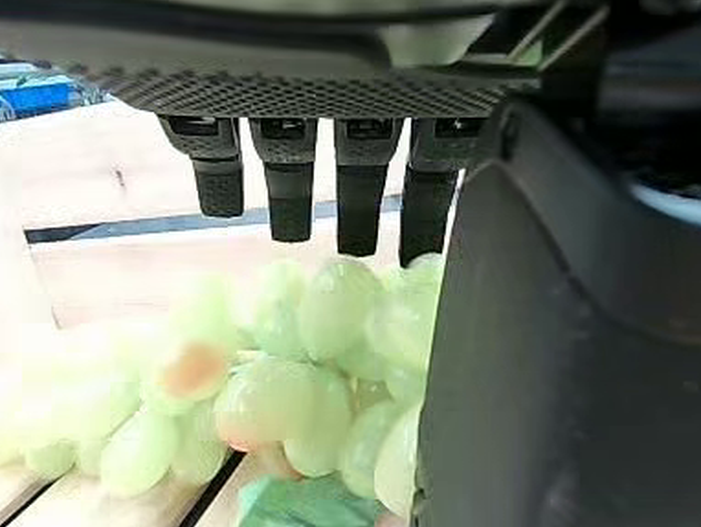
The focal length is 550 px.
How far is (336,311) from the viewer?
0.167 meters

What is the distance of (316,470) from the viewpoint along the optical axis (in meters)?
0.165

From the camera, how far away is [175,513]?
18.3 centimetres

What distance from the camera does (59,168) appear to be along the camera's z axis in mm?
329

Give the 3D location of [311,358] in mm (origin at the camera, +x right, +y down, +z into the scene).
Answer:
(-12, 30, 173)

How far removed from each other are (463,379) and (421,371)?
0.265ft

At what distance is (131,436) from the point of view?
181mm

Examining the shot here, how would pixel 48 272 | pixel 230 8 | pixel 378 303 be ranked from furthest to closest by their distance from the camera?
1. pixel 48 272
2. pixel 378 303
3. pixel 230 8

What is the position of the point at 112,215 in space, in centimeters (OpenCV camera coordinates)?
(-14.3, -2.9, 32.9)

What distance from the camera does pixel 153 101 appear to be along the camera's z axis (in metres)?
0.082

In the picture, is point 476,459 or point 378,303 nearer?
point 476,459

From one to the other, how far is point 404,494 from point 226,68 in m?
0.103

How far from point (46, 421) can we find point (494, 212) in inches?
7.97

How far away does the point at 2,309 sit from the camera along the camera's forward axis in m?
0.345

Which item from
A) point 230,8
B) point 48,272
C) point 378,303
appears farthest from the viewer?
point 48,272

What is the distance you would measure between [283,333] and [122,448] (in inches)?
2.67

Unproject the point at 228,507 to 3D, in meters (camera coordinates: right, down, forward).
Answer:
(-0.040, 0.080, 0.179)

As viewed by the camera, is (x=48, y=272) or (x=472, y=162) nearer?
(x=472, y=162)

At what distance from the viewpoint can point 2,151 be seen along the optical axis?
13.10 inches

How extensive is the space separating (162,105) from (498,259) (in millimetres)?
54

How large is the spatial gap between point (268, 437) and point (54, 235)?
256mm

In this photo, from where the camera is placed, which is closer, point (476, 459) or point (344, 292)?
point (476, 459)

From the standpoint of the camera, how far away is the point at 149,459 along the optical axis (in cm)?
17.7
